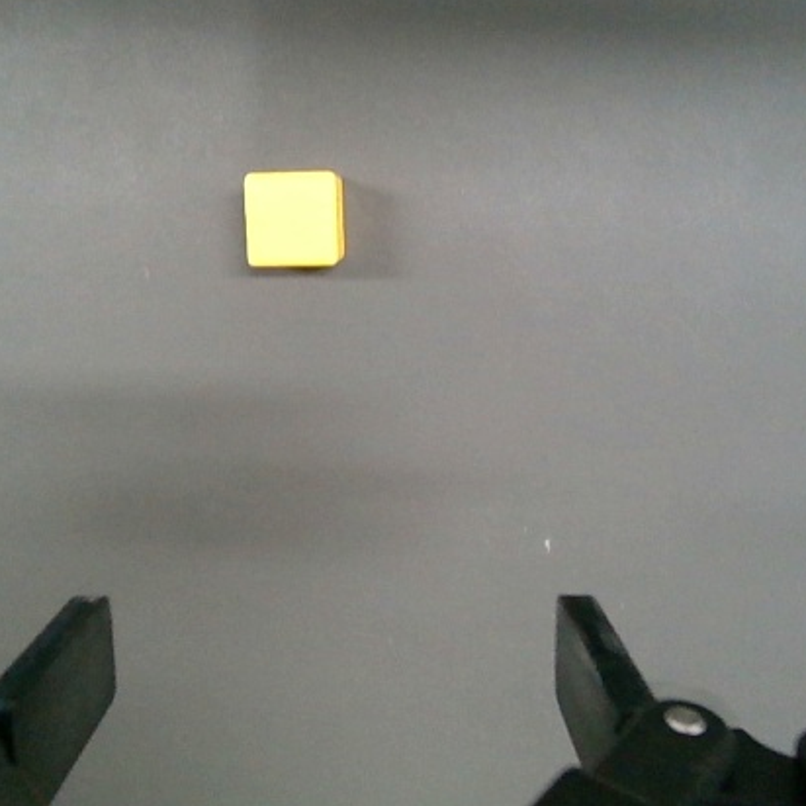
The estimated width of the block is 5.3 cm.
